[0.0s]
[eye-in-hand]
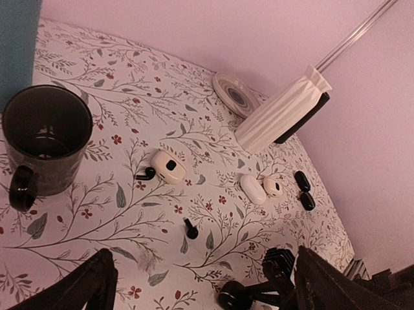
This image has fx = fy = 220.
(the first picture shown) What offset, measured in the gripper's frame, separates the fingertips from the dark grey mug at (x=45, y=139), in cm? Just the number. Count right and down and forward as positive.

[-19.5, -0.6, 14.3]

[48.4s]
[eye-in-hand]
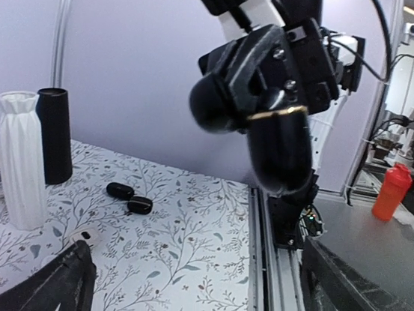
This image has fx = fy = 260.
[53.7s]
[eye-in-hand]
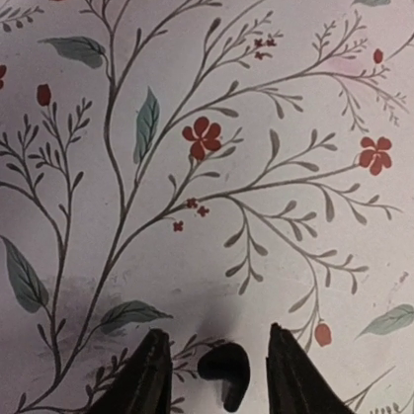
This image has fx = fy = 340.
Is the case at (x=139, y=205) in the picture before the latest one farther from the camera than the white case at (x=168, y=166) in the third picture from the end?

Yes.

